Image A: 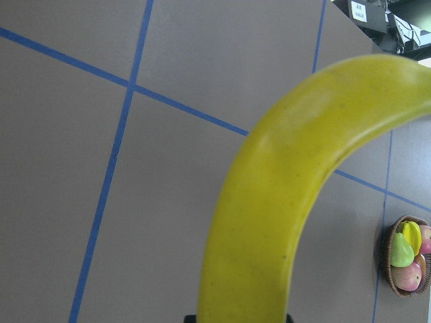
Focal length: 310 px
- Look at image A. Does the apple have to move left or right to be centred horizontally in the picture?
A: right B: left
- B: left
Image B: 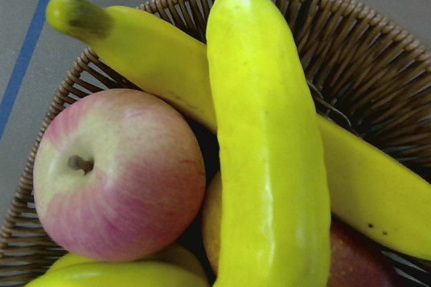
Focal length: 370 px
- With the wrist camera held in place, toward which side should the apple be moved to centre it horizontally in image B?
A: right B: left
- A: right
